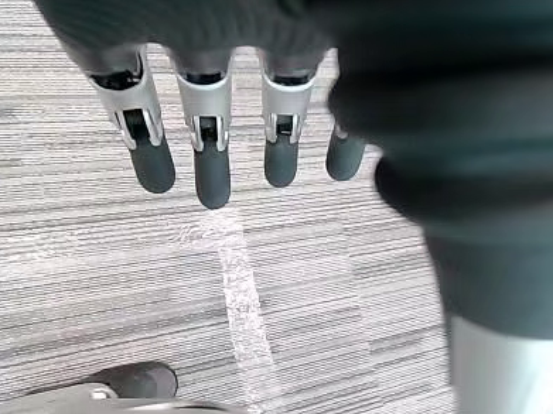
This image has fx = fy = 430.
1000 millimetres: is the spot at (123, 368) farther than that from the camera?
No.
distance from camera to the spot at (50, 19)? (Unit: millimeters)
It's roughly 76 millimetres from the lens.
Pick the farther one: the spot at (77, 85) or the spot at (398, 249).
It's the spot at (398, 249).
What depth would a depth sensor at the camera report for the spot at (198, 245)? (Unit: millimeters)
Estimated at 573 millimetres.
